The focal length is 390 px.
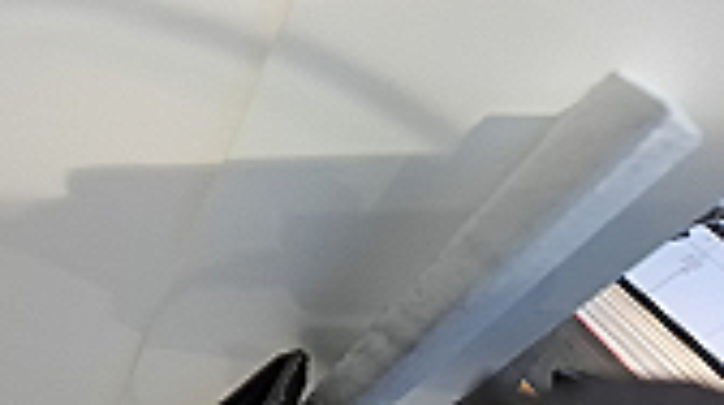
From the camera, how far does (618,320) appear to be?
2597 mm

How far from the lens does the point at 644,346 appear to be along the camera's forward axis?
2.479 m
